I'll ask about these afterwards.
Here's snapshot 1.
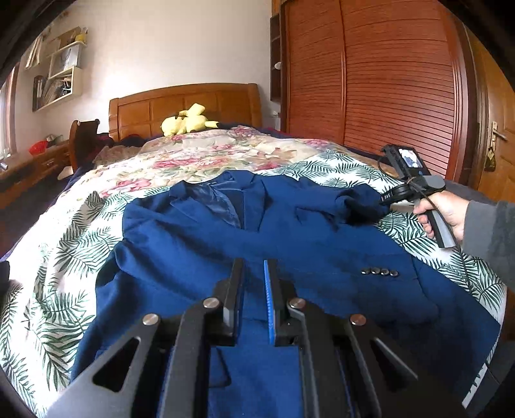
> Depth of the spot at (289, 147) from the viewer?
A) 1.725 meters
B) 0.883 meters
B
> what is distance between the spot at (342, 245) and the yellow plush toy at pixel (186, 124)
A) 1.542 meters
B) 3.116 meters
A
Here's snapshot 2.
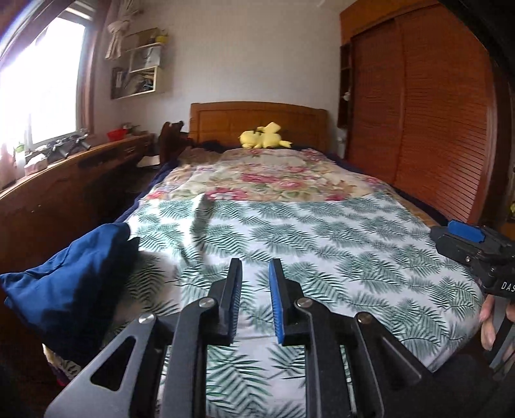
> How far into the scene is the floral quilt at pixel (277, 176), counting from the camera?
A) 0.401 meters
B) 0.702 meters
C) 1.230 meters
C
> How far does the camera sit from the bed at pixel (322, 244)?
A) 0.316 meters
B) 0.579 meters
B
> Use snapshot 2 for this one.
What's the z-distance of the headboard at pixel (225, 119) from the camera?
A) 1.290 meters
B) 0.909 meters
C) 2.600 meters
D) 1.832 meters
D
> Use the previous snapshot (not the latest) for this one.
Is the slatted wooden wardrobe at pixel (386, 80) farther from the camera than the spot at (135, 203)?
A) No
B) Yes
B
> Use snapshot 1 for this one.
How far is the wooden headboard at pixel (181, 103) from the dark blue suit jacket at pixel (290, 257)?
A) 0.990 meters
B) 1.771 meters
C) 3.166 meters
B
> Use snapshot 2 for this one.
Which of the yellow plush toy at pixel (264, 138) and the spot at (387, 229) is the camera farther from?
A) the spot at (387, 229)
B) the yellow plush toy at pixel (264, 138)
B
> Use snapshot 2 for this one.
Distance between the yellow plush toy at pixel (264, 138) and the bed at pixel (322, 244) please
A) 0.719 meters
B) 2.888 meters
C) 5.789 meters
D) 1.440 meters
D
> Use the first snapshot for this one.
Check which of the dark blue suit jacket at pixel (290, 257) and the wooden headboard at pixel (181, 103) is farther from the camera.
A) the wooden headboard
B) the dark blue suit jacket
A
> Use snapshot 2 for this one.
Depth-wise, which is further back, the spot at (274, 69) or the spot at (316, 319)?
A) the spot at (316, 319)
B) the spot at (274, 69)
B
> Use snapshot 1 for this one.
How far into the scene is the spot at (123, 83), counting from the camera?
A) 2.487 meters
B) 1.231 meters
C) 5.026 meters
B
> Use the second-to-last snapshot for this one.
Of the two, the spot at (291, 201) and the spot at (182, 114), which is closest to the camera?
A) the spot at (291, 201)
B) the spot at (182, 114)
A
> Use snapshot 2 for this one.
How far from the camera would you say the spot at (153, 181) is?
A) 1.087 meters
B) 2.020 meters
A
